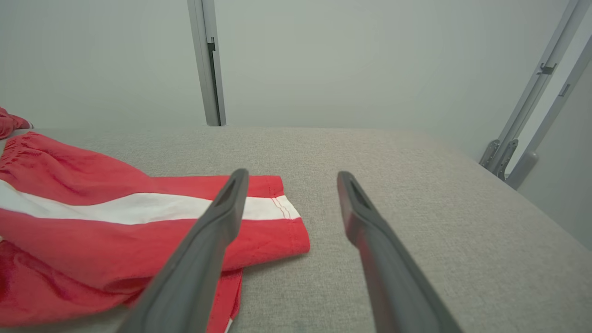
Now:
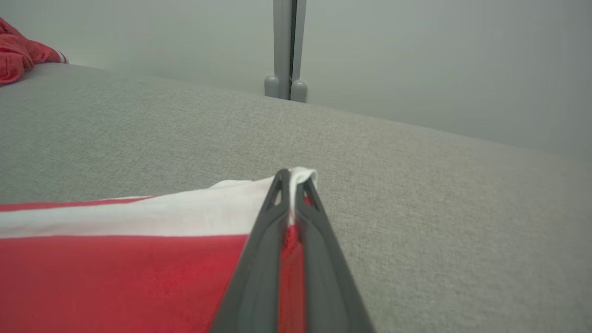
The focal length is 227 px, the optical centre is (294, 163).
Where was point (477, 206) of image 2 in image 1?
[319, 144]
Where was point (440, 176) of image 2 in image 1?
[303, 138]
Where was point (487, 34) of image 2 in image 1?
[333, 77]
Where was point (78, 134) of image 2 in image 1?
[89, 150]
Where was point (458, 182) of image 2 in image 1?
[311, 138]
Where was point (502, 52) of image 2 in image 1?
[345, 85]
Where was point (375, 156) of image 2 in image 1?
[269, 135]
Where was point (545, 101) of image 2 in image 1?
[382, 108]
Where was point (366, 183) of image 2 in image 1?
[264, 144]
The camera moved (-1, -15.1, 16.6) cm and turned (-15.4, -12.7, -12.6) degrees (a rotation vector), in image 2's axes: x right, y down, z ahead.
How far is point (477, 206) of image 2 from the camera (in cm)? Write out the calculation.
Same point in image 1: (319, 144)
Lens distortion: small
Corrected for the turn = (319, 144) rotated by (15.4, 12.7, 12.6) degrees = (386, 90)
Shift in y = 90 − 206 = -116 px
Pixels from centre = 90 − 163 = -73 px
Depth = (focal length × move down − pixels from centre × move ahead) / shift = (227 × (-15.1) − (-73) × 16.6) / (-116) = (-3427.7 − (-1211.8)) / (-116) = -2215.9 / (-116) = 19.1 cm
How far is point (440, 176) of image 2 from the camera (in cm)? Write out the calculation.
Same point in image 1: (303, 138)
Lens distortion: small
Corrected for the turn = (303, 138) rotated by (15.4, 12.7, 12.6) degrees = (370, 80)
Shift in y = 80 − 176 = -96 px
Pixels from centre = 80 − 163 = -83 px
Depth = (focal length × move down − pixels from centre × move ahead) / shift = (227 × (-15.1) − (-83) × 16.6) / (-96) = (-3427.7 − (-1377.8)) / (-96) = -2049.9 / (-96) = 21.4 cm
